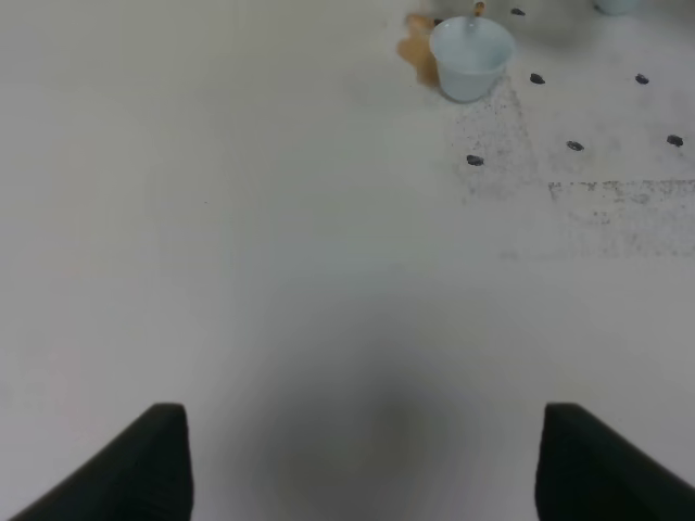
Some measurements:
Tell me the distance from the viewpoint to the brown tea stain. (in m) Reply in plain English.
Estimated at 0.507 metres.
